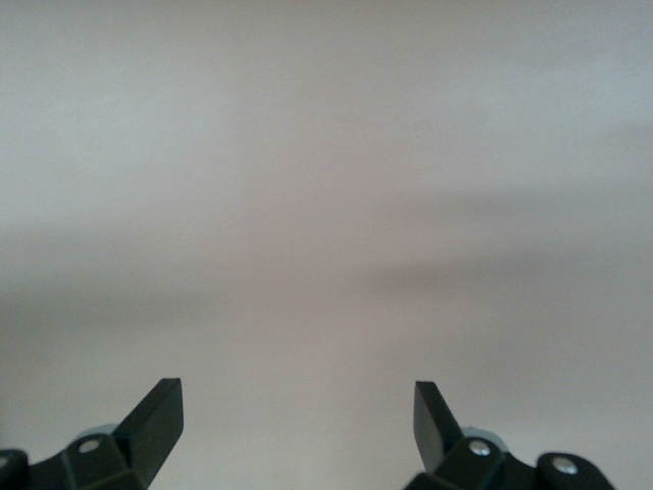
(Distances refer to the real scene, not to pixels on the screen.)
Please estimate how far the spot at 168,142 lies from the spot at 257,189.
114 millimeters

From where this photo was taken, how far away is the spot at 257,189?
468 millimeters

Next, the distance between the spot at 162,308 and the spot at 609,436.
643 millimeters

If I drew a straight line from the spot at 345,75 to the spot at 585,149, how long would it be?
298 millimeters

